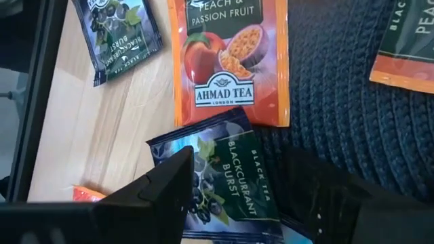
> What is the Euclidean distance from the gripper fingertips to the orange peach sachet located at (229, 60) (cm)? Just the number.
5.0
